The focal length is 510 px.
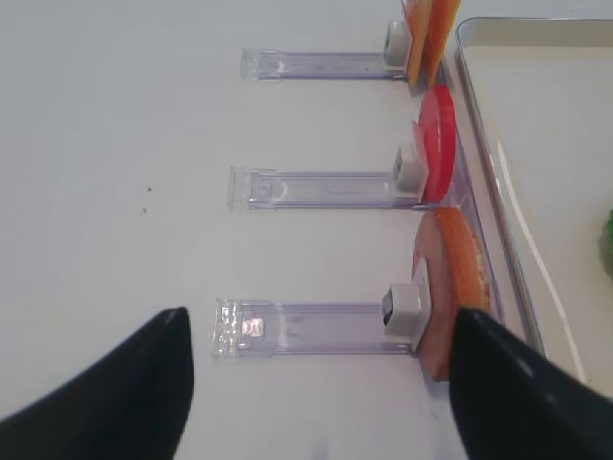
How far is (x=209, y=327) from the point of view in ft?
1.09

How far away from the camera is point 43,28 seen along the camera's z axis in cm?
50.8

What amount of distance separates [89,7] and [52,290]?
32.9 cm

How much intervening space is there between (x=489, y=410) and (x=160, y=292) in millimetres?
279

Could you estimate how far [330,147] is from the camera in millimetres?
420

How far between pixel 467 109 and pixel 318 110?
132 millimetres

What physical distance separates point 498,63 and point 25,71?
43.8 cm

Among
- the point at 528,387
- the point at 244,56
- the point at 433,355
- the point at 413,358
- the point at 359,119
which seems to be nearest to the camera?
the point at 528,387

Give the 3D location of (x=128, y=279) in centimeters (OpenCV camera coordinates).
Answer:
(-11.9, 3.3, 35.0)

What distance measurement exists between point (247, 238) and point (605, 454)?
316 mm

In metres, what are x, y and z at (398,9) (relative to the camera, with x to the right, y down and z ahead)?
(0.096, -0.230, 0.529)

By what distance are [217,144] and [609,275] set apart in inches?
12.10

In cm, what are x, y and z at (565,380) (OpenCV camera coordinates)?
(4.2, 2.5, 8.5)

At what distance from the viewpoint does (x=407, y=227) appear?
37.5 cm

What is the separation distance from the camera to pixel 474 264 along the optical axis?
0.25 m

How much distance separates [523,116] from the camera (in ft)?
1.45

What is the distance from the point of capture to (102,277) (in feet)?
1.15

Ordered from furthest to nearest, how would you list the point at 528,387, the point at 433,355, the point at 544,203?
the point at 544,203, the point at 433,355, the point at 528,387

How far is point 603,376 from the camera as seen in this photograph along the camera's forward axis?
31.8 cm

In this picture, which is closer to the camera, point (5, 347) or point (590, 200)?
point (5, 347)

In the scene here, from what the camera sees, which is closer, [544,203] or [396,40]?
[544,203]

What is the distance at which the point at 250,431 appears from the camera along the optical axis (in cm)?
29.7

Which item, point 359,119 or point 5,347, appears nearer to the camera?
point 5,347
